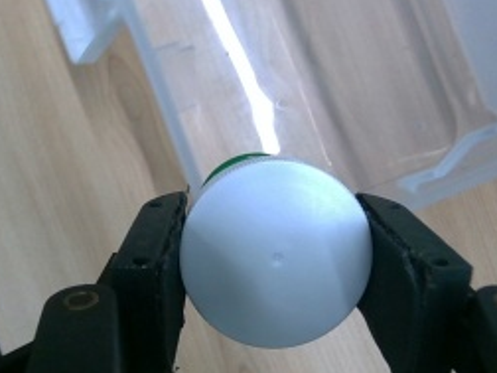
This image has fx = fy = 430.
**open gripper how much for the close white cap? Report lengths in cm.**
4.0 cm

